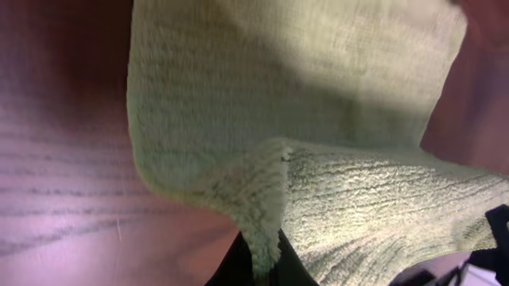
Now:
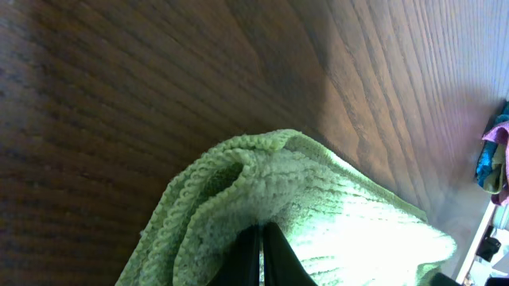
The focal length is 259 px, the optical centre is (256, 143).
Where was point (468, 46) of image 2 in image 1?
out of view
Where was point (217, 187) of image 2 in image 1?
moved
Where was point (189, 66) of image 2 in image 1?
out of view
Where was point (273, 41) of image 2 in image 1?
out of view
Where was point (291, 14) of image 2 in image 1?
out of view
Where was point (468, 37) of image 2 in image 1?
out of view
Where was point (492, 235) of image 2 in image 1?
out of view
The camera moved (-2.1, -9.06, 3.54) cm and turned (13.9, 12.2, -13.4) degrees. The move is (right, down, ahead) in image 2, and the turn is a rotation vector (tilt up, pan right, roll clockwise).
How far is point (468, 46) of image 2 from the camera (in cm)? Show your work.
In image 1: out of view, so can't triangulate
Depth by eye ≈ 21.5 cm
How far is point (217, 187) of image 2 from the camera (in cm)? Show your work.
In image 1: it moved, so can't triangulate
Depth by eye ≈ 8.0 cm
